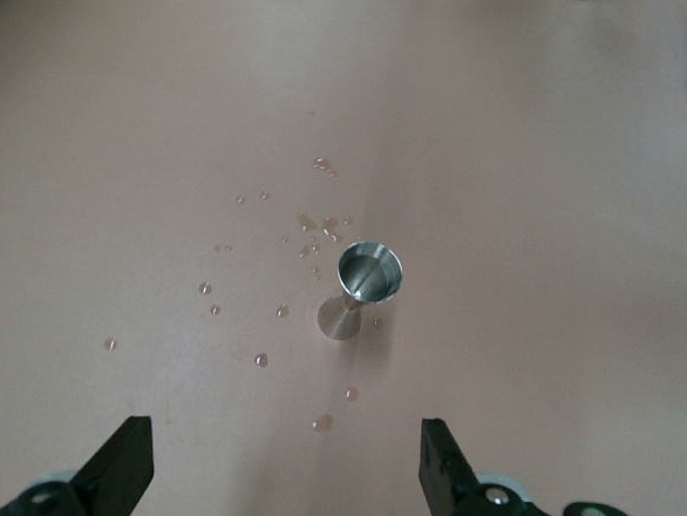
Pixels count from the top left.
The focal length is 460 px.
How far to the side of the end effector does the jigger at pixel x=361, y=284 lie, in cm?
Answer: Right by 4.3 centimeters
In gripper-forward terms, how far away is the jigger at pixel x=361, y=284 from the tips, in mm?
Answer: 182 millimeters
